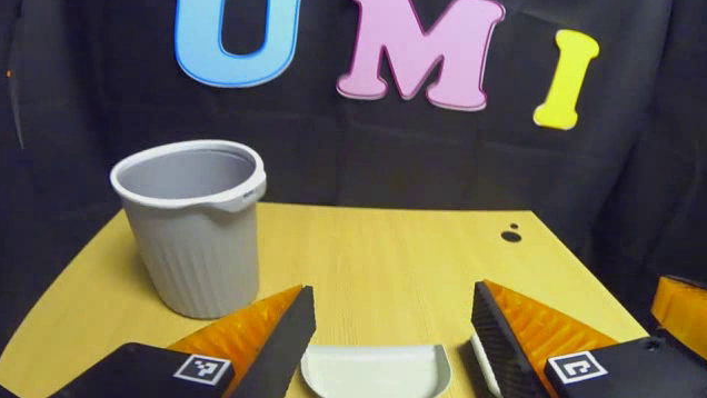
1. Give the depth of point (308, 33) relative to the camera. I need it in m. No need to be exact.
0.46 meters or so.
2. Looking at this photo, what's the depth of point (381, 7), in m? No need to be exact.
Estimated at 0.43 meters.
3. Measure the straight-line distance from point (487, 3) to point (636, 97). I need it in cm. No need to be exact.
Straight line: 39 centimeters.
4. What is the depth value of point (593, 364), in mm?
Somewhere near 64 millimeters.
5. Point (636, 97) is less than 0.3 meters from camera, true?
No
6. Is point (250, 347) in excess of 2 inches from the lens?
Yes
